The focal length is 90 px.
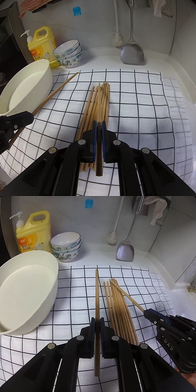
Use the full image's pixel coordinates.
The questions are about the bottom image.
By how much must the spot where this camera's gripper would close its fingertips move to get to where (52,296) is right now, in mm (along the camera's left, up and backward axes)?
(100, 34, -59)

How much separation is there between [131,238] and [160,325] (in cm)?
44.9

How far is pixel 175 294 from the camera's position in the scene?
35.8 centimetres

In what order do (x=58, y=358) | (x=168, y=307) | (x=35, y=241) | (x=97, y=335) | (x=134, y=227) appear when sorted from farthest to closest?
(x=134, y=227) > (x=168, y=307) > (x=35, y=241) > (x=97, y=335) > (x=58, y=358)

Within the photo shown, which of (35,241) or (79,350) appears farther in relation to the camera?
(35,241)

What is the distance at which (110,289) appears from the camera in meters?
0.296

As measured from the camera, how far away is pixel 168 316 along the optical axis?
0.138m

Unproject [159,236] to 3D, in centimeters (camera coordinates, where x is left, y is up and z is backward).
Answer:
(-35.8, 33.9, -37.8)

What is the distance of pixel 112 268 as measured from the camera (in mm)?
336

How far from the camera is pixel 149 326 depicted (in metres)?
0.240

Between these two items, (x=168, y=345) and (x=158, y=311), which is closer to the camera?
(x=168, y=345)

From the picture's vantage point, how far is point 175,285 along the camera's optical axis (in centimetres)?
34.1

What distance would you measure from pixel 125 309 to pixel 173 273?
35.4 cm

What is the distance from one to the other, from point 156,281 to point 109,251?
273mm

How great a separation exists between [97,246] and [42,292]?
33.1cm

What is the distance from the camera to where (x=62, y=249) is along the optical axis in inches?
10.73

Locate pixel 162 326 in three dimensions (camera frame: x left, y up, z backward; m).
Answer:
(-0.099, -0.049, -0.112)

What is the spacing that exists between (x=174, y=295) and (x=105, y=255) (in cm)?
40.9

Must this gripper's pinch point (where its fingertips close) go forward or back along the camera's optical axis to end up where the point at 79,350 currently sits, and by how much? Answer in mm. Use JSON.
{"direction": "back", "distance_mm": 63}

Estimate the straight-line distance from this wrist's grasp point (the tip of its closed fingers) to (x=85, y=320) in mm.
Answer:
104

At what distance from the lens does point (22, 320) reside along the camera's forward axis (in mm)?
166

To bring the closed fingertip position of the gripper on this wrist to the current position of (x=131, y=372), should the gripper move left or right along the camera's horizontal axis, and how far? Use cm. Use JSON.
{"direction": "right", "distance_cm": 2.2}

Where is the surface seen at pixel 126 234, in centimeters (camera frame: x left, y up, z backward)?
(-13.8, 29.7, -37.4)

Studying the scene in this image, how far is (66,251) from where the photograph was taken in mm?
285

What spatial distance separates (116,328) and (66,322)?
0.420ft

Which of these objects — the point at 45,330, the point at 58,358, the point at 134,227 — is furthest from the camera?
the point at 134,227

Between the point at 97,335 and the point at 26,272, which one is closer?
the point at 97,335
